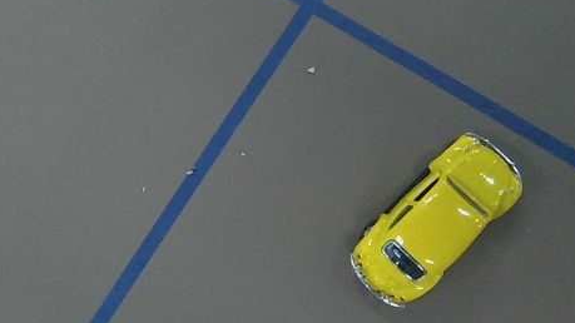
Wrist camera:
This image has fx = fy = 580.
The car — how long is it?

about 108 millimeters

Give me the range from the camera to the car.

about 316 millimeters

